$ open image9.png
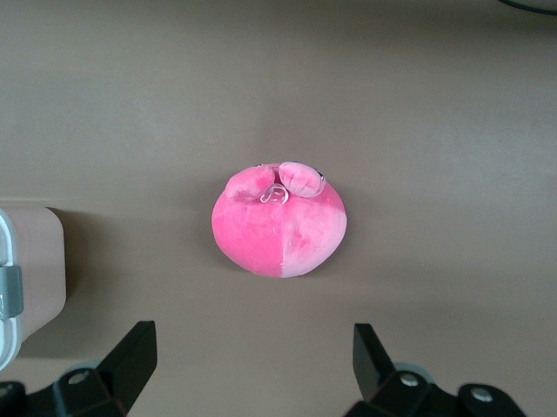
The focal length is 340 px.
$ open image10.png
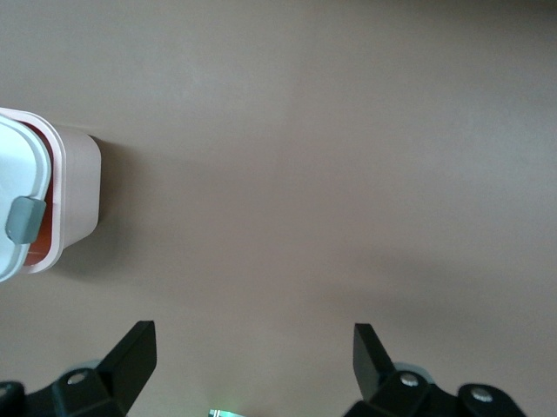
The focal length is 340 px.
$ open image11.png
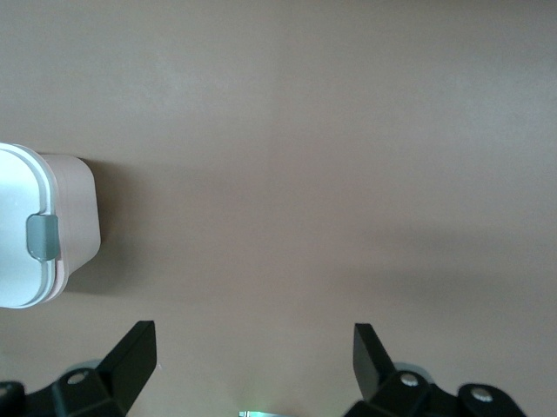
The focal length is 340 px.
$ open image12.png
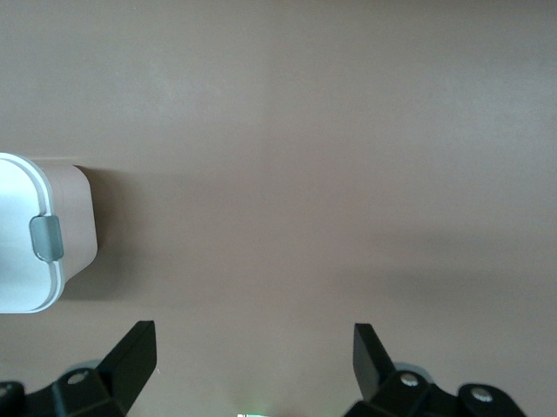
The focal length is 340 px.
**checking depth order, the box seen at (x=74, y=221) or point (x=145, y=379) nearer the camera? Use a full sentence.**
Of the two, the box seen at (x=74, y=221) and point (x=145, y=379), the one nearest the camera is point (x=145, y=379).

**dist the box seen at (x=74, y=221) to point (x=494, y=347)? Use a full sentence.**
The 3D distance between the box seen at (x=74, y=221) and point (x=494, y=347) comes to 76.7 centimetres.

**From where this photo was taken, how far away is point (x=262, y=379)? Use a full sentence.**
The camera is separated from point (x=262, y=379) by 66.1 centimetres.

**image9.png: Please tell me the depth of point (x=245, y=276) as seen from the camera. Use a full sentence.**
The camera is separated from point (x=245, y=276) by 55.8 centimetres.

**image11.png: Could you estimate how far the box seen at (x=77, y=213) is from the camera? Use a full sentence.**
The distance from the camera to the box seen at (x=77, y=213) comes out to 52.7 centimetres.

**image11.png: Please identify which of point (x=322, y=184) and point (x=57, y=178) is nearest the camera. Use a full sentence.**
Of point (x=322, y=184) and point (x=57, y=178), nearest the camera position is point (x=57, y=178).

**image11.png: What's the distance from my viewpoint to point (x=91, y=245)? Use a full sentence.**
Point (x=91, y=245) lies at roughly 57.9 centimetres from the camera.

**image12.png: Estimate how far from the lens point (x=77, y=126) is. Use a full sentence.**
The range from the camera to point (x=77, y=126) is 58.9 centimetres.

